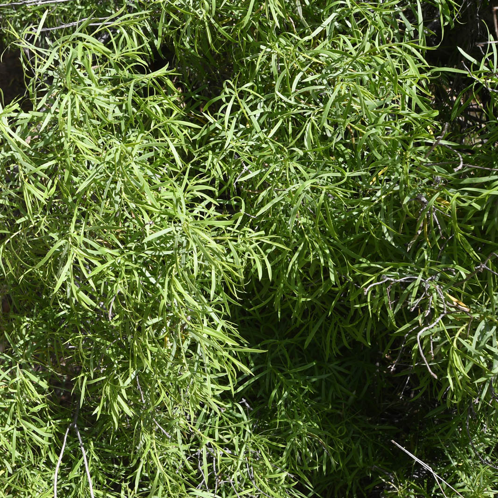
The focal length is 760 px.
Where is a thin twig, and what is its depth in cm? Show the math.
Position in the image: (77, 23)
Endpoints: (40, 30), (111, 16)
Span in the image = sqrt((111 - 40)**2 + (30 - 16)**2) = 72 px
True span ~ 9.8 cm
Distance from the camera = focal length * true span / span in the image = 760 * 9.8 / 72 = 103.4 cm
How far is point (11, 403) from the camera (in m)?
1.039
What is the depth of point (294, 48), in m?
1.001
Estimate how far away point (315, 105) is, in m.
1.032
